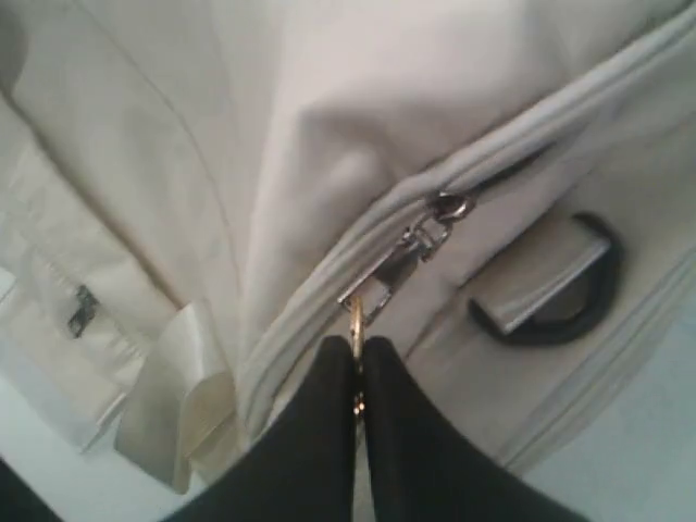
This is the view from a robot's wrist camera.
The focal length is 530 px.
Please verify whether the lens is less than 6 in from the point at (x=37, y=154). Return a boolean.
Answer: false
I need to know if the point at (x=294, y=504) is closer than 6 in to the camera. Return a boolean.
Answer: true
Okay, the point at (x=430, y=485) versus the point at (x=33, y=266): which one's closer to the camera?
Answer: It's the point at (x=430, y=485).
Which object lies further away from the lens, the point at (x=625, y=494) or the point at (x=412, y=471)?
Answer: My answer is the point at (x=625, y=494).
